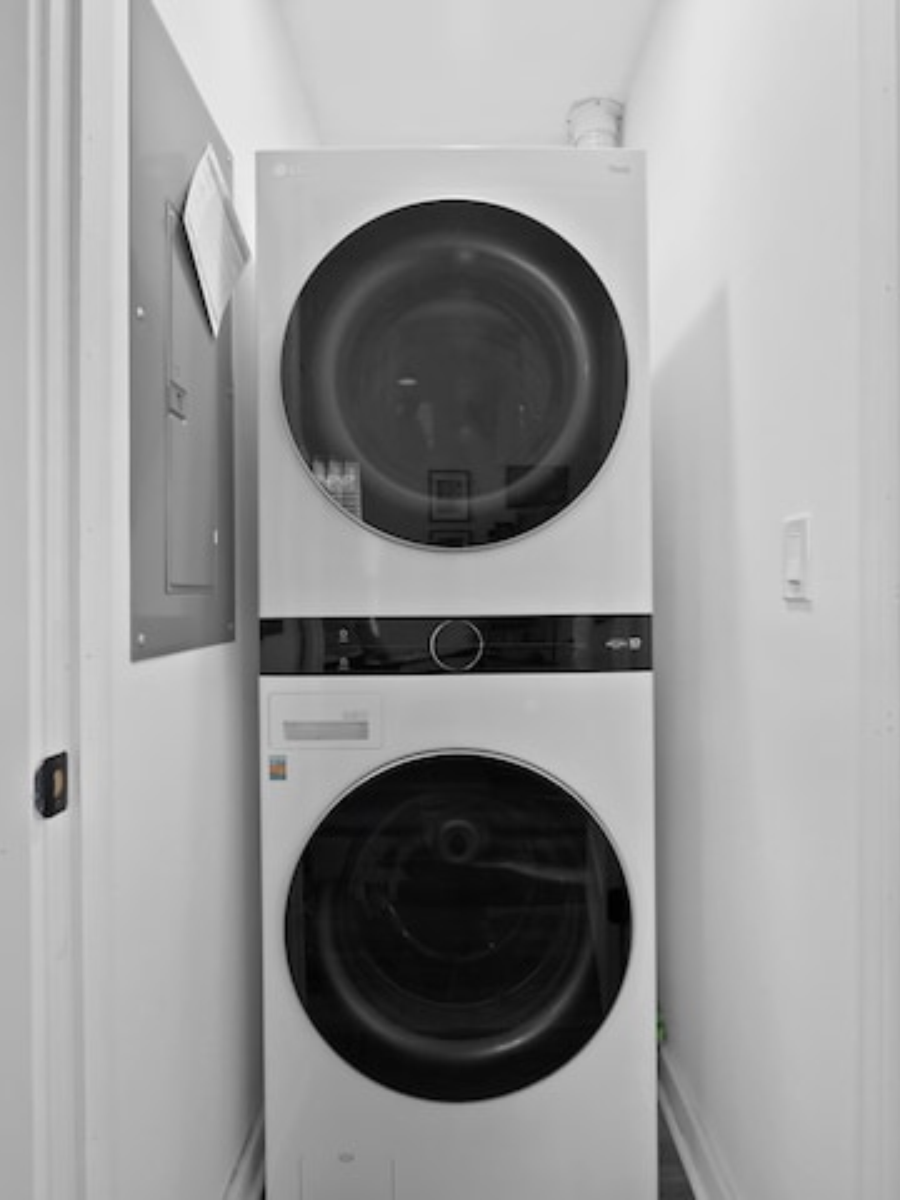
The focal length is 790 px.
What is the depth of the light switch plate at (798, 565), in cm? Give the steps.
Edge pixels: (794, 515), (796, 604)
Actual size ≈ 12.1 cm
Size in pixels = √((796 − 794)² + (604 − 515)²) = 89 px
Depth = focal length × actual size ÷ size in pixels = 790 × 12.1 ÷ 89 = 107.4 cm
